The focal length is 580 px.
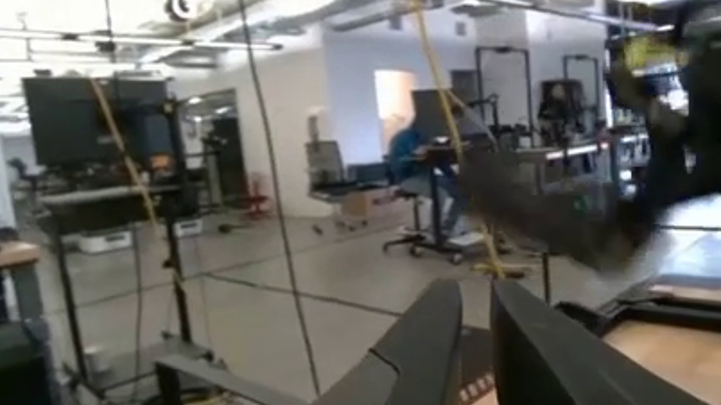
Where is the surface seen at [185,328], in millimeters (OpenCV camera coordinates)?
(-1030, 755, 3569)

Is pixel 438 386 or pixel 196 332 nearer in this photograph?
pixel 438 386

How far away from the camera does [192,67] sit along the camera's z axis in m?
5.630

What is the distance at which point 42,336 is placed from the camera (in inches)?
95.76

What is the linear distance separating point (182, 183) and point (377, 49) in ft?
10.855

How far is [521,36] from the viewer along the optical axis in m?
5.477

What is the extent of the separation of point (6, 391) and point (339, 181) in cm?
405.4

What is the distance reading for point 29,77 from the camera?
2.832 m

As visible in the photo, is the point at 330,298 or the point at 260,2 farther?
the point at 260,2

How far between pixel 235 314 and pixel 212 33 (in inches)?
106.03

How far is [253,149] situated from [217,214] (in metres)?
0.718

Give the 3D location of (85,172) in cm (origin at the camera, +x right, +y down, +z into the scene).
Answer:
(-134.7, -14.4, 300.9)

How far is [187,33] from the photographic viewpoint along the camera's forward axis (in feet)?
18.012

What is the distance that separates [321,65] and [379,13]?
782mm

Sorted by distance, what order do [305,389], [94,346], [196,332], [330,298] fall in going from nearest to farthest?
1. [305,389]
2. [94,346]
3. [196,332]
4. [330,298]

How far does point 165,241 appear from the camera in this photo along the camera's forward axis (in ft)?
11.061

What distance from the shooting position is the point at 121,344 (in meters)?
3.515

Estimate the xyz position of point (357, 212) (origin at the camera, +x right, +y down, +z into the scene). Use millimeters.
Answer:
(-13, 106, 6167)

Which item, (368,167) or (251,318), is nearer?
(251,318)

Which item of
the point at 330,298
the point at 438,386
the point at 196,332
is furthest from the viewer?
the point at 330,298

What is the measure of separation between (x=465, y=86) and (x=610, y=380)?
5585mm

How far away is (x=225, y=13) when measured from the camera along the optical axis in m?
5.563

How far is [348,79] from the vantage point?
599.0 cm
